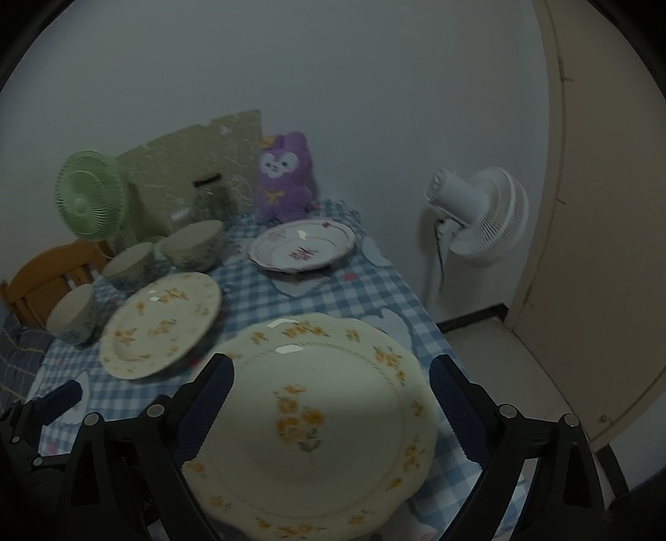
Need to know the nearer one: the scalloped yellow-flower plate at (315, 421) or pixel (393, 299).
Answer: The scalloped yellow-flower plate at (315, 421).
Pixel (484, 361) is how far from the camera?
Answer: 100.3 cm.
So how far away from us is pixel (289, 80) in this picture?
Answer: 47.0 cm.
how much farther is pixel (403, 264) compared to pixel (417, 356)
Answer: 61.3 cm.
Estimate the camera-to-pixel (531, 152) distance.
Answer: 67.3 cm.
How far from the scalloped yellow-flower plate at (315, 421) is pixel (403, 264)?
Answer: 73.9 cm.
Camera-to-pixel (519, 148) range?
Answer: 66.0 cm.
